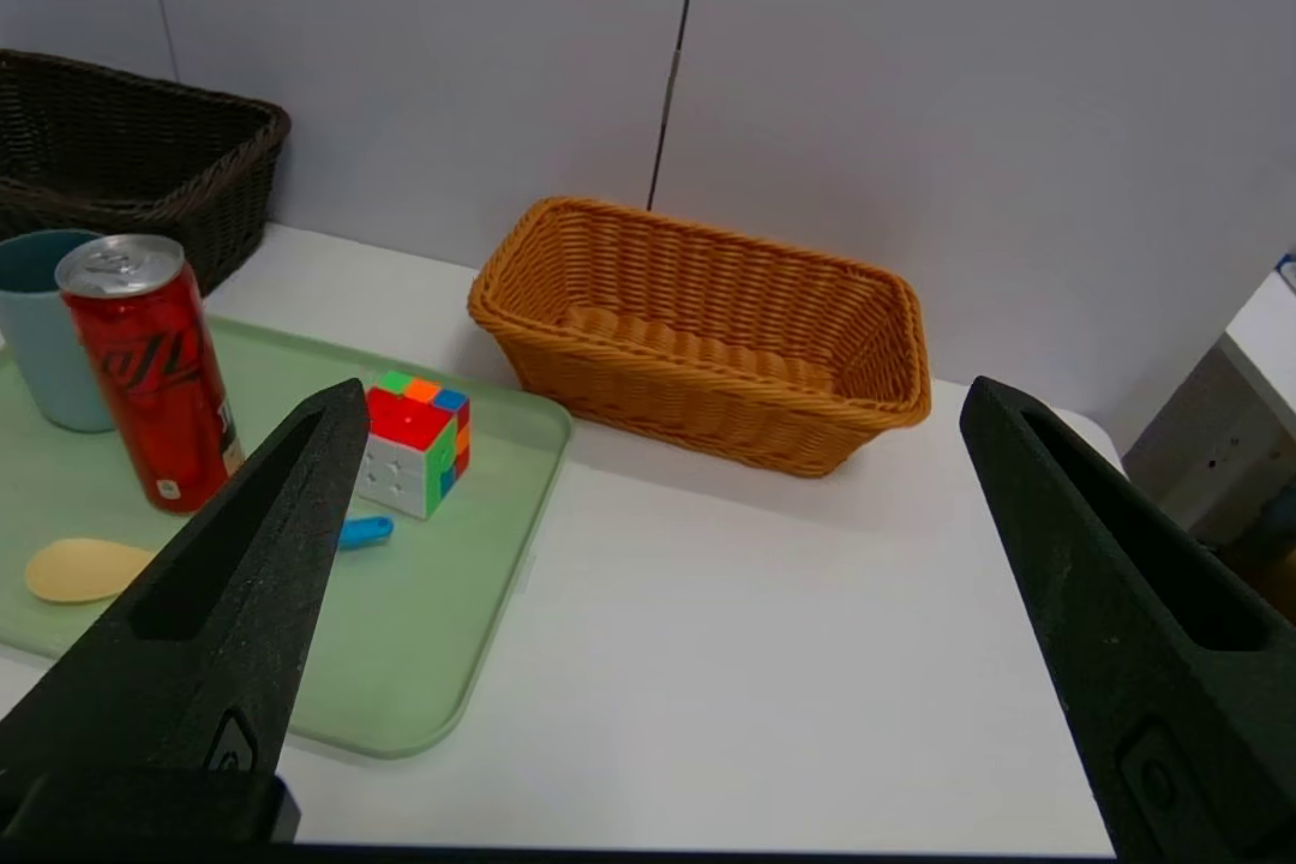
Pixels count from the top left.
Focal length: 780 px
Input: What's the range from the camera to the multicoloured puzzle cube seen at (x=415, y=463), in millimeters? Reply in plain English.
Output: Relative to the camera, the multicoloured puzzle cube seen at (x=415, y=463) sits at a depth of 429 mm.
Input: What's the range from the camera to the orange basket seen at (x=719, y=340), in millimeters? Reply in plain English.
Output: Relative to the camera, the orange basket seen at (x=719, y=340) sits at a depth of 626 mm.
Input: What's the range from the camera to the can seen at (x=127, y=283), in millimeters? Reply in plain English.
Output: Relative to the camera, the can seen at (x=127, y=283) sits at a depth of 350 mm.
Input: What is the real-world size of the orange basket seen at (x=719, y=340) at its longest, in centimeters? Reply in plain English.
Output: Taking its longest dimension, the orange basket seen at (x=719, y=340) measures about 29.0 cm.
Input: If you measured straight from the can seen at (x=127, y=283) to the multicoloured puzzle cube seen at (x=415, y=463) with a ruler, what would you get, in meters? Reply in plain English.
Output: The distance separating the can seen at (x=127, y=283) and the multicoloured puzzle cube seen at (x=415, y=463) is roughly 0.161 m.
